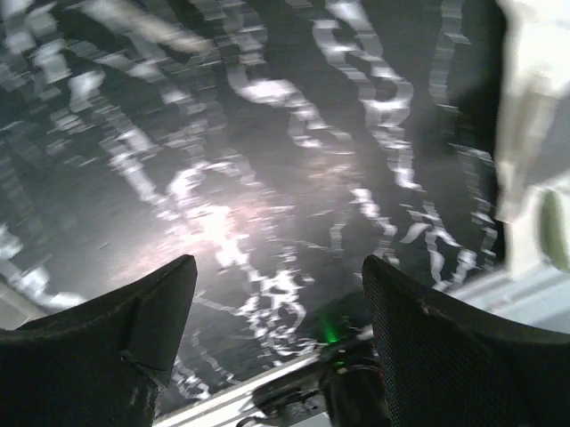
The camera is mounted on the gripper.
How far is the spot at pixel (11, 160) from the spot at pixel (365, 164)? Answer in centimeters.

22.5

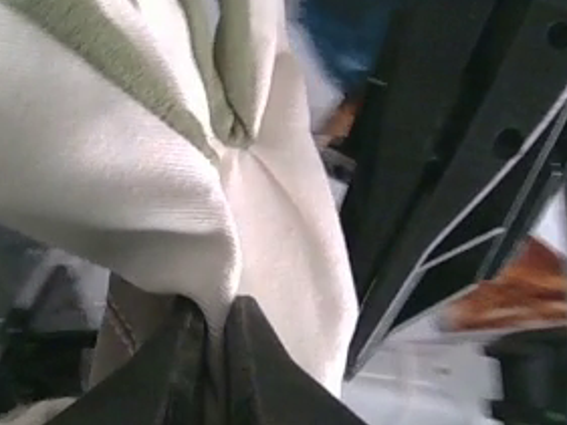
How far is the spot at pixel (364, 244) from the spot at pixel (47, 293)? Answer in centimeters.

44.1

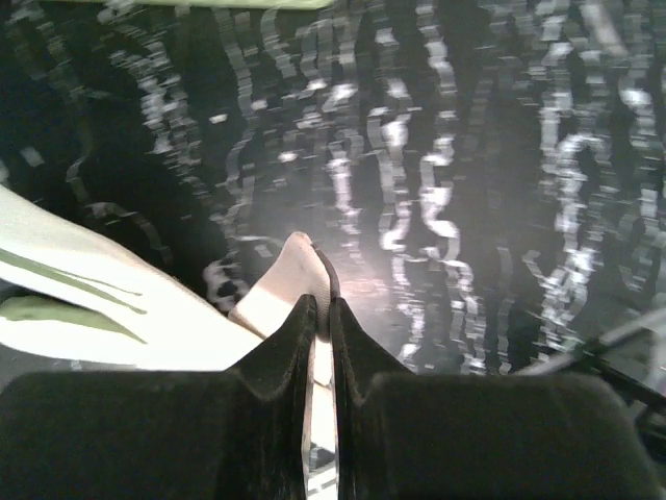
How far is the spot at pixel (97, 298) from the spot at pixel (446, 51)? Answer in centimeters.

28.3

